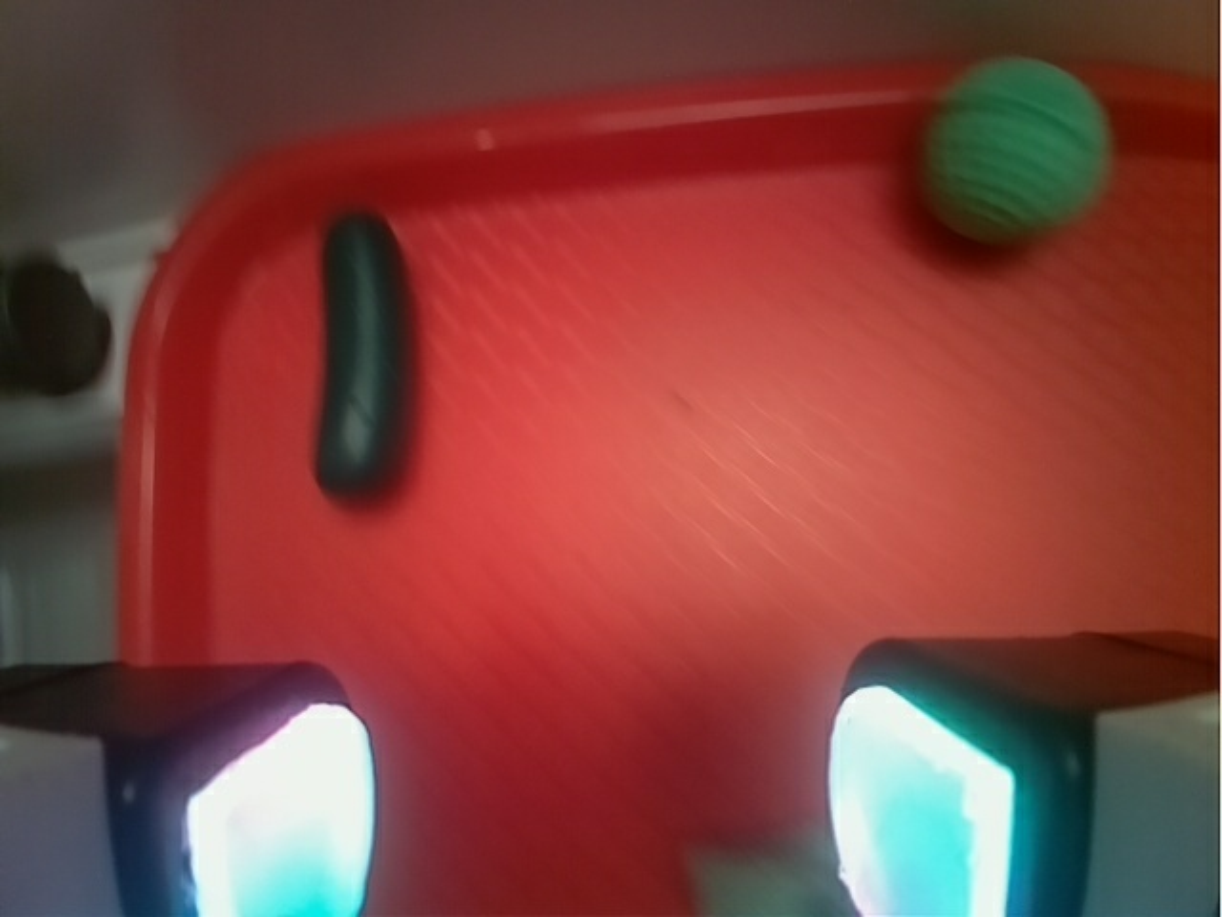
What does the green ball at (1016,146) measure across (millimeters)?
Something like 42 millimetres.

